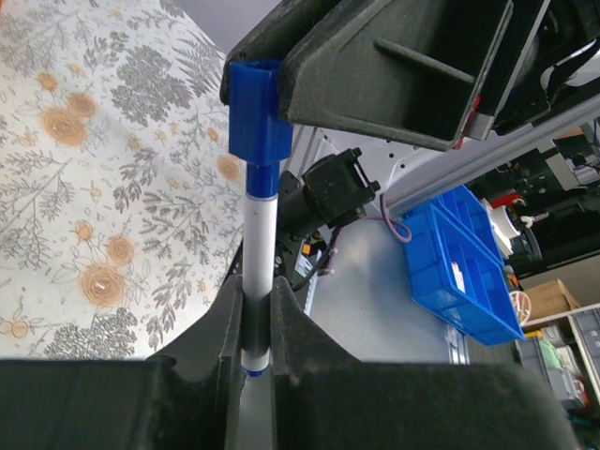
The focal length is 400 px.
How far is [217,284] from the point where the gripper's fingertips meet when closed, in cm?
32.0

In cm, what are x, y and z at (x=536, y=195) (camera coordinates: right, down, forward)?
(76.0, -9.5, 137.0)

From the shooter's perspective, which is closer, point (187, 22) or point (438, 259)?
point (187, 22)

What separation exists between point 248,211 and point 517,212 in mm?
1500

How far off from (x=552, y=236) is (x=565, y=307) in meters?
0.728

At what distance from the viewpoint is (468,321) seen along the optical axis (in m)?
0.863

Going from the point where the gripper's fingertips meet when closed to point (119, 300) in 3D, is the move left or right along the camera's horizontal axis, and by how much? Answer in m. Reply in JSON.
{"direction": "left", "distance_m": 0.150}

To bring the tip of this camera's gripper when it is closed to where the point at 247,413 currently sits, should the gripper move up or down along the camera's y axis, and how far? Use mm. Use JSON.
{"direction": "down", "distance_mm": 171}

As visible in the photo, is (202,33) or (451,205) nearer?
(202,33)

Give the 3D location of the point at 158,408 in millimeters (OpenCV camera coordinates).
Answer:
(-11, 15, 31)

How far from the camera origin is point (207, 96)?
1.970ft

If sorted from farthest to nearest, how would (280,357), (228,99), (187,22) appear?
(187,22), (228,99), (280,357)

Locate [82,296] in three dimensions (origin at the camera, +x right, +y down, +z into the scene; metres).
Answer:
(-0.189, 0.062, 0.333)

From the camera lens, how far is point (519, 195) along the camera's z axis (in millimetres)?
1399

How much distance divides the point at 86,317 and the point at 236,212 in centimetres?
24.8

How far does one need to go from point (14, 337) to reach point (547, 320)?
14.108 feet

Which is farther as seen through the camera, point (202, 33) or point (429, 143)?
point (202, 33)

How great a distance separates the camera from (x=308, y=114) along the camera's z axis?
9.5 centimetres

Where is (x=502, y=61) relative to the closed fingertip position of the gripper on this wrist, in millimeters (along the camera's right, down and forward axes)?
(88, -79, 1)

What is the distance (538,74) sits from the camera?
237mm

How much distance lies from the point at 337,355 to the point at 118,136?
43.7 cm

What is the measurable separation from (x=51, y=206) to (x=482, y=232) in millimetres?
1075

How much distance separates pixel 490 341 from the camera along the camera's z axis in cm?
93.8

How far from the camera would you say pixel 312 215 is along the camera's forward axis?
0.541 metres

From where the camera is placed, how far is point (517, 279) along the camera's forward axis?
4.311 meters

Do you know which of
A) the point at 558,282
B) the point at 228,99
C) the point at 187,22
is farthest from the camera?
the point at 558,282

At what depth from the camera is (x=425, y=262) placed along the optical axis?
2.669ft
